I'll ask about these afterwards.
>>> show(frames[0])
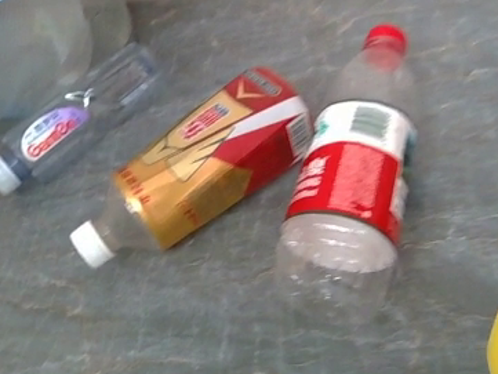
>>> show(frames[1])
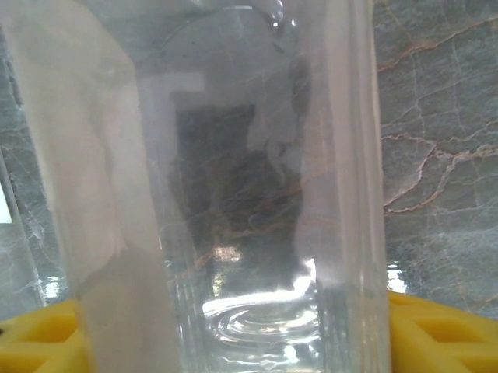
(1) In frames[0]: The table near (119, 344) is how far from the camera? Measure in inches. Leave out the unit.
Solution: 13.9
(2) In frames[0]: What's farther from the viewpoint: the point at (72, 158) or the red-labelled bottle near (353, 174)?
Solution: point at (72, 158)
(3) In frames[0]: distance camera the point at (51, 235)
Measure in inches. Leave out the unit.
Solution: 17.2
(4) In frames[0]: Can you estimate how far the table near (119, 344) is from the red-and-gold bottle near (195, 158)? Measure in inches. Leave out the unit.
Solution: 5.1
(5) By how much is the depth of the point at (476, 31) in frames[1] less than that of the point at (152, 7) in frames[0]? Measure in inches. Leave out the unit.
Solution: 22.3
